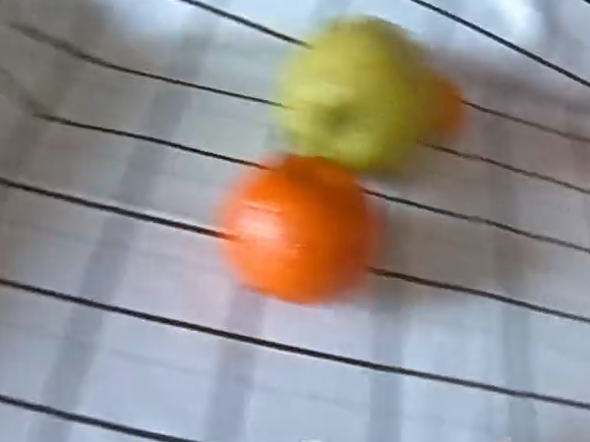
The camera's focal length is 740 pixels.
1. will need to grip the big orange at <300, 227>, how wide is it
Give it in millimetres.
45
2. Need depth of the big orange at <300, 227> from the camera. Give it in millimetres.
207
